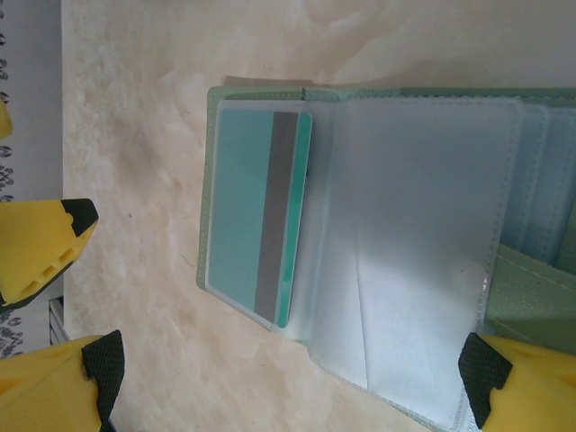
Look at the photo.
Question: Find the distance between the pale desk at [136, 135] and the card holder at [531, 288].
Answer: 24.7 centimetres

Question: which is deeper the spot at [201, 379] or the card holder at [531, 288]
Answer: the spot at [201, 379]

Question: please estimate depth for the pale desk at [136, 135]
Answer: 25.0 centimetres

